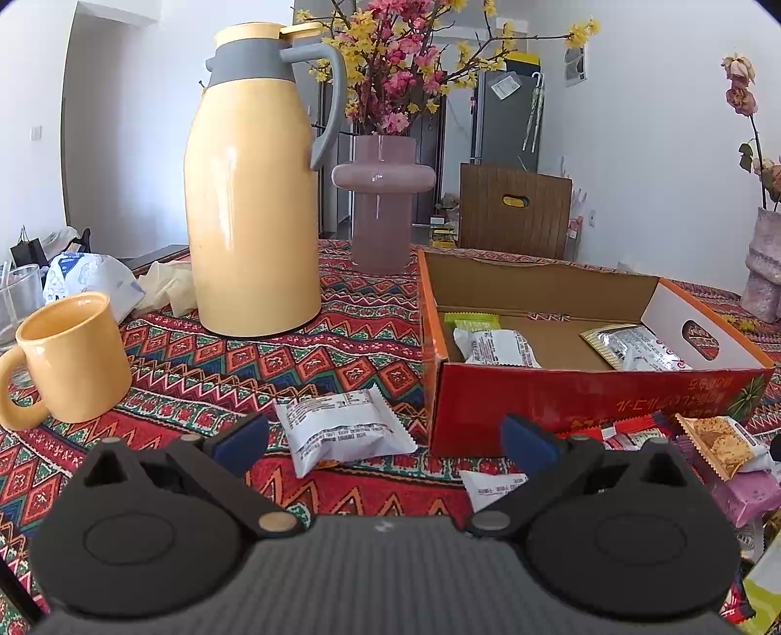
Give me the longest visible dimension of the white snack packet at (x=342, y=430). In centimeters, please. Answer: 6.8 centimeters, roughly.
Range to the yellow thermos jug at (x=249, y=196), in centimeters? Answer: Looks like 28.6 centimeters.
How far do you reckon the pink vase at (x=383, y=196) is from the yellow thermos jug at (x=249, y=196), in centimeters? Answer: Straight line: 23.0 centimeters.
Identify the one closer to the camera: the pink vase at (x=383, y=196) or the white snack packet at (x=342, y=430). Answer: It looks like the white snack packet is nearer.
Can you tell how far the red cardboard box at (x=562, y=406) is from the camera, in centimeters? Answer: About 18.9 centimeters from the camera.
